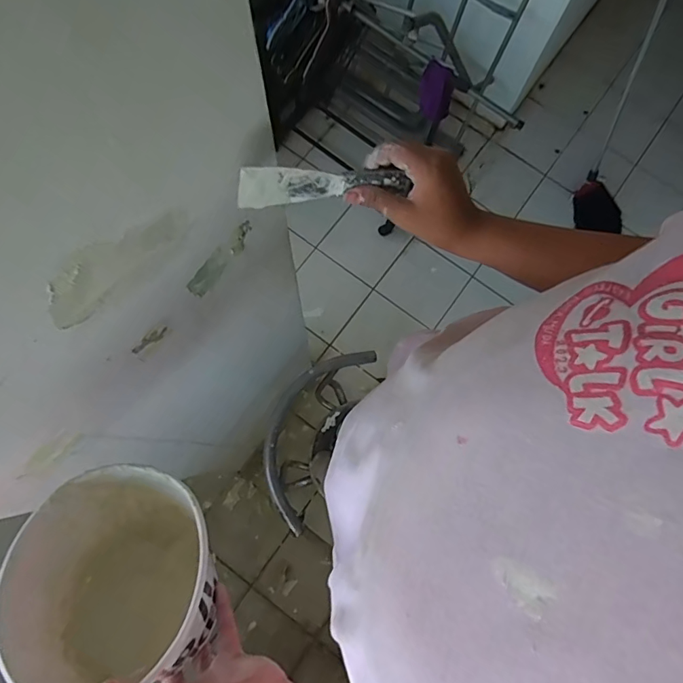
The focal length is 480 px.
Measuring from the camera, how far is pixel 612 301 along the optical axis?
0.197 m

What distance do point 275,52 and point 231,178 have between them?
1.372 metres

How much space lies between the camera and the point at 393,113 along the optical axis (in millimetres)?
2184

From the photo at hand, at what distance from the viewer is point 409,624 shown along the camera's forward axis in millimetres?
185

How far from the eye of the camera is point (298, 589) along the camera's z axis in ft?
5.823

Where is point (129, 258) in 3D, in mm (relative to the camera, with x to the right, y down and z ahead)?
(-168, -66, 377)

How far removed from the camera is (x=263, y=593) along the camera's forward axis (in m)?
1.763

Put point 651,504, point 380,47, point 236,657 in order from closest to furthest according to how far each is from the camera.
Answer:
point 651,504, point 236,657, point 380,47

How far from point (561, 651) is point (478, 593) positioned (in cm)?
3.1

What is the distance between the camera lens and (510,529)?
17.6cm

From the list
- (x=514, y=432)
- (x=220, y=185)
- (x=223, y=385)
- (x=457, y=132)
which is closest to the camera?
(x=514, y=432)

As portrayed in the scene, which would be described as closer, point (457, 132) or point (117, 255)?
point (117, 255)

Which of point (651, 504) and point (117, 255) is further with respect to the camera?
point (117, 255)

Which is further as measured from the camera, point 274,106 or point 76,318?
point 274,106

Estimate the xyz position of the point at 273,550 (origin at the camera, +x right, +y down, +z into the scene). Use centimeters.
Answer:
(-26.3, 80.7, 183.6)

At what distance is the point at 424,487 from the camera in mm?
207

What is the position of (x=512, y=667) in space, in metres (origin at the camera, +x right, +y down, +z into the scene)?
(0.057, 0.109, 0.159)

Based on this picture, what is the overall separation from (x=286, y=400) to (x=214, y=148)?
81.0 centimetres

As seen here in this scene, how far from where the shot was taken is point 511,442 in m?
0.188

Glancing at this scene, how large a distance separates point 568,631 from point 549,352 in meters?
0.099

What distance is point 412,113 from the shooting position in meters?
2.176

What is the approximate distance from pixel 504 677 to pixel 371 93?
7.880 ft

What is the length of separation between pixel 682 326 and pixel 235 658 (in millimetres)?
409
